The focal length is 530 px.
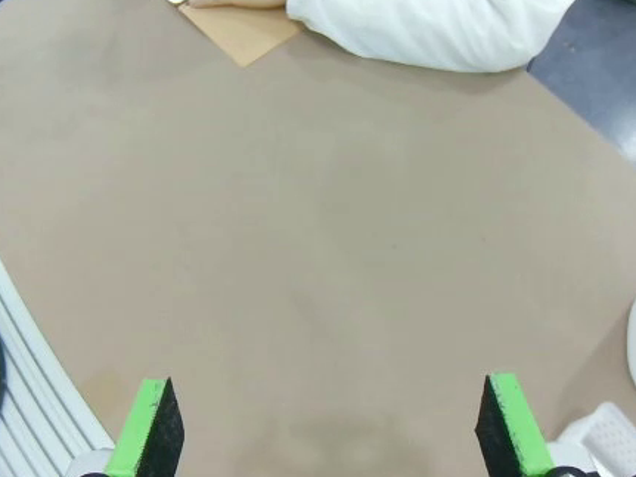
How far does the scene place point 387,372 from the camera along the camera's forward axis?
0.464m

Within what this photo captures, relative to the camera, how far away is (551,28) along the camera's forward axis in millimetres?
539

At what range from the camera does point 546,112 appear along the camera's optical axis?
565mm

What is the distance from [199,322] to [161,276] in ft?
0.198

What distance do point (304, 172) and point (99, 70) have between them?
0.296 metres

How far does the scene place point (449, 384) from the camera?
458 mm

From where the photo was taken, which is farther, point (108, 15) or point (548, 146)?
point (108, 15)

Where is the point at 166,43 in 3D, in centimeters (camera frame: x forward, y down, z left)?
(61.0, -23.7, 18.7)

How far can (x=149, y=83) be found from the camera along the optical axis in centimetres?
58.7

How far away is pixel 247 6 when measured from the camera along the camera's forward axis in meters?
0.624

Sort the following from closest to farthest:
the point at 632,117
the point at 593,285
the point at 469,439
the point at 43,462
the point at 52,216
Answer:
the point at 469,439
the point at 593,285
the point at 52,216
the point at 43,462
the point at 632,117

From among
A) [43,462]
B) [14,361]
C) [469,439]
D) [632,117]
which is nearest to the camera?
[469,439]

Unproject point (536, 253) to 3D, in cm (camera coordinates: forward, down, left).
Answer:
(50.3, 1.5, -21.6)

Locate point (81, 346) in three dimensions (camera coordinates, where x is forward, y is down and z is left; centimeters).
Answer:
(47.6, 10.3, 22.8)

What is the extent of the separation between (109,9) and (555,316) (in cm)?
65.8

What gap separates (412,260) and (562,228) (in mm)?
165

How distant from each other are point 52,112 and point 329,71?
334mm

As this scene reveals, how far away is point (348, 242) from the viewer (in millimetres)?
510

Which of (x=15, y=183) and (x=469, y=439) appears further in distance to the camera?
(x=15, y=183)

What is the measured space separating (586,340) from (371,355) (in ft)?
0.696

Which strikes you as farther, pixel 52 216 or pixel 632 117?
pixel 632 117

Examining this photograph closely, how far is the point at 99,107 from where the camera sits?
57.7cm

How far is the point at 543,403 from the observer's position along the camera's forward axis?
448 mm
